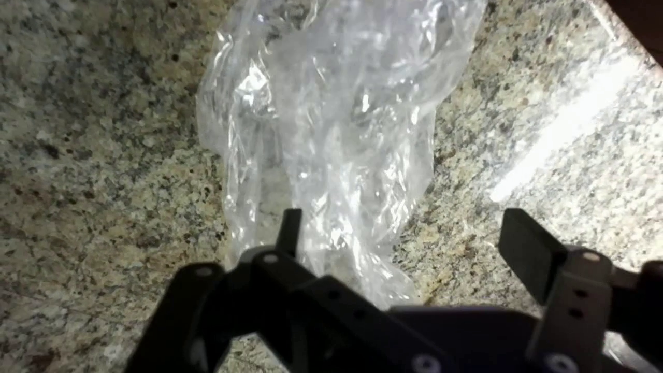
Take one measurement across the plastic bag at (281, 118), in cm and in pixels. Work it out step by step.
Physical span ≈ 19.2 cm
Edge pixels: (197, 99), (431, 153)
Apparent span = sqrt((431 - 197)^2 + (153 - 99)^2) = 240 px
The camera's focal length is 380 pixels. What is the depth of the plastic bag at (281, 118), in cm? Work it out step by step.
Distance = focal length * physical span / apparent span = 380 * 19.2 / 240 = 30.4 cm
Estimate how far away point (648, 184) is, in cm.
37.3
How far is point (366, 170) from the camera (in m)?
0.319
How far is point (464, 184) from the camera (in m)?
0.347
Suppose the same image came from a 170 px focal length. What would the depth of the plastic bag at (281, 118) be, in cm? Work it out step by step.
Distance = focal length * physical span / apparent span = 170 * 19.2 / 240 = 13.6 cm
